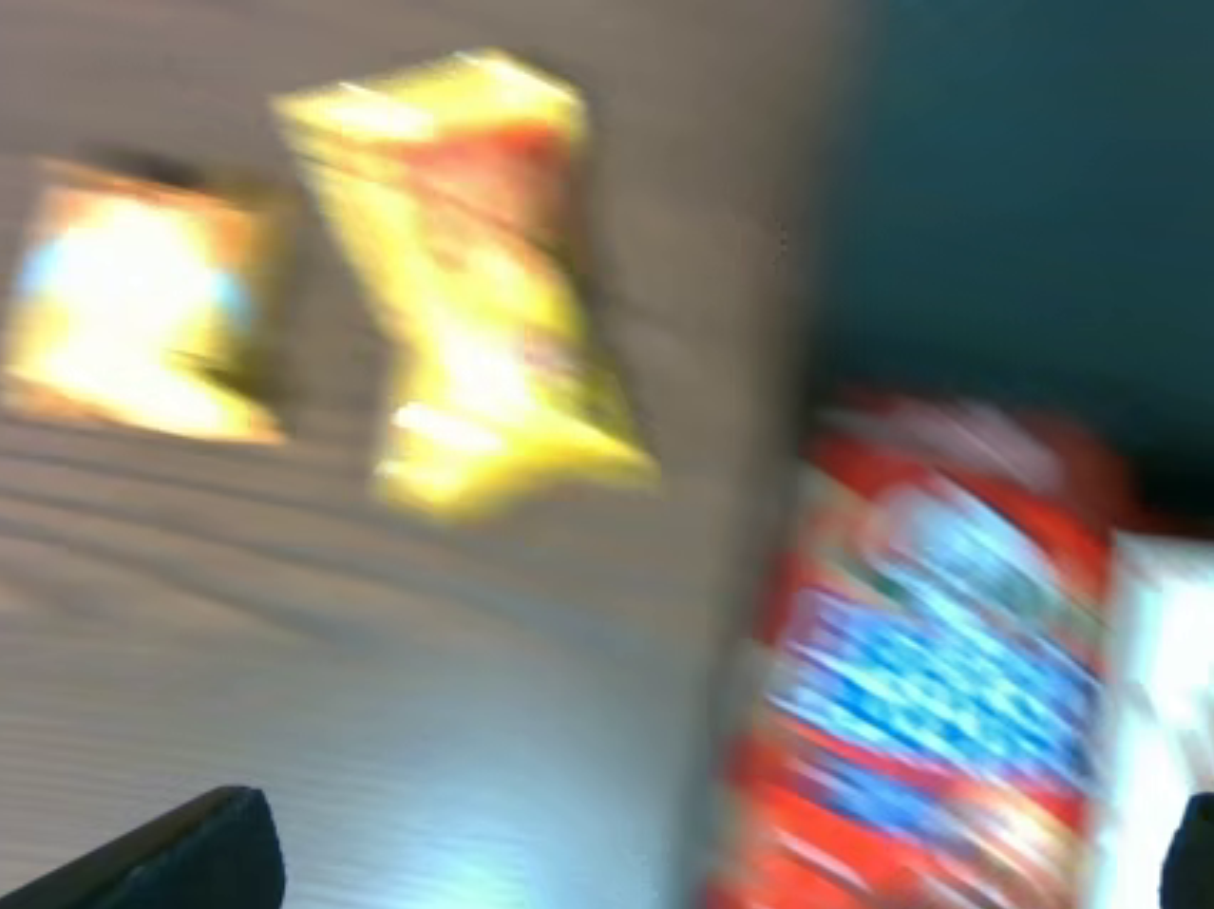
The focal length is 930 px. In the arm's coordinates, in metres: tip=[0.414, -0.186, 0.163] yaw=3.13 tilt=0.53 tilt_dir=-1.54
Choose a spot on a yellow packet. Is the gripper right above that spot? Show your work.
Yellow packet: pixel (152, 257)
Going straight down, the gripper lands at: (722, 677)
Offset right in the picture ≈ -0.159 m
Offset up in the picture ≈ 0.116 m
Picture right, in the arm's axes = (cos(yaw), sin(yaw)) = (cos(3.13), sin(3.13)) = (-1.000, 0.012)
Picture up, in the arm's axes = (-sin(yaw), cos(yaw)) = (-0.012, -1.000)
Move = offset right · picture right + offset up · picture up = -0.159 · (-1.000, 0.012) + 0.116 · (-0.012, -1.000) = (0.158, -0.118) m
New position = tip + move = (0.414, -0.186) + (0.158, -0.118) = (0.572, -0.304) m
Length of the move = √(0.158² + (-0.118)²) = 0.197 m
Lined up (within 0.02 m)? 0.197 ≥ 0.02, so no
